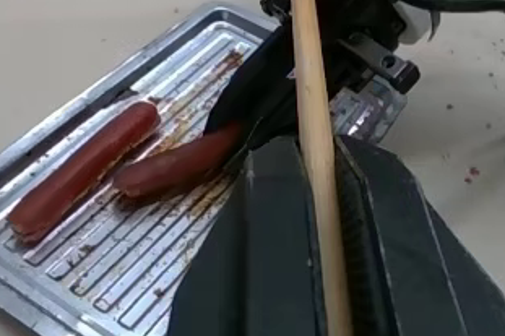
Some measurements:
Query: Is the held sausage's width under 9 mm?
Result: no
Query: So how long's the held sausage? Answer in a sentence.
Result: The actual length of the held sausage is close to 59 mm.
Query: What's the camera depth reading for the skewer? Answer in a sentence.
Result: The scene depth at the skewer is 94 mm.
